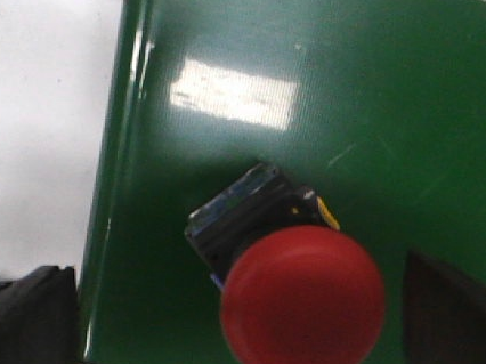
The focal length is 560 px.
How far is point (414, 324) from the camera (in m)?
0.115
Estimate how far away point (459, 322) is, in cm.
9.6
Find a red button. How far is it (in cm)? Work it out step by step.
Location: (302, 307)
Opposite edges: (221, 306), (383, 306)
Size in the image = 383 − 221 = 162 px
Real size ≈ 3.9 cm
Distance from the camera = focal length × real size / size in the image = 560 × 3.9 / 162 = 13.5 cm
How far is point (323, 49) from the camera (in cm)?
19.0
